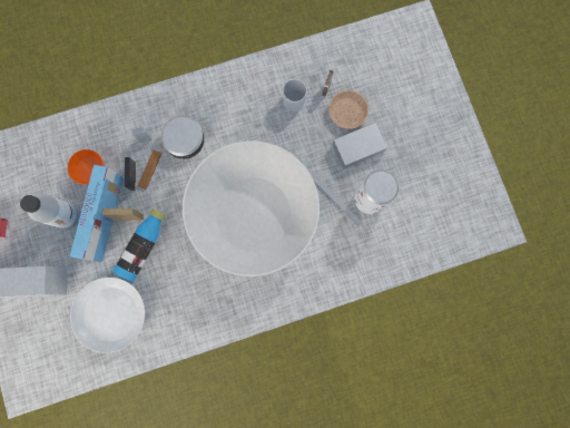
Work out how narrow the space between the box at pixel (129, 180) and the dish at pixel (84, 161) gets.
1.8 inches
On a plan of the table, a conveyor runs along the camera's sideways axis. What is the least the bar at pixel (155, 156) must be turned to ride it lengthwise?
69 deg
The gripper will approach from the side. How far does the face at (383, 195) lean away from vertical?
89 deg
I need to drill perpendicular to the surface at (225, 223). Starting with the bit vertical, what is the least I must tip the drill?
0 deg
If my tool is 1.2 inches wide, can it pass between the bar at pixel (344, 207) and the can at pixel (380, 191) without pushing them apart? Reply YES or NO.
NO
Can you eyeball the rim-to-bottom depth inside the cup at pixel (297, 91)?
2.1 inches
